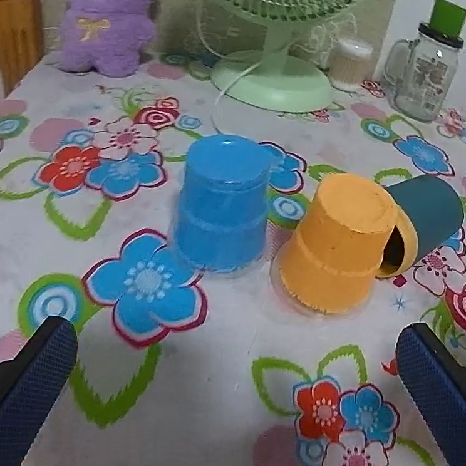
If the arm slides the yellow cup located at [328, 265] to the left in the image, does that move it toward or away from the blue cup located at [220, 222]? toward
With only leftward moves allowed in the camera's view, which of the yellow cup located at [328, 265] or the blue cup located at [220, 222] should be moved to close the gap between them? the yellow cup
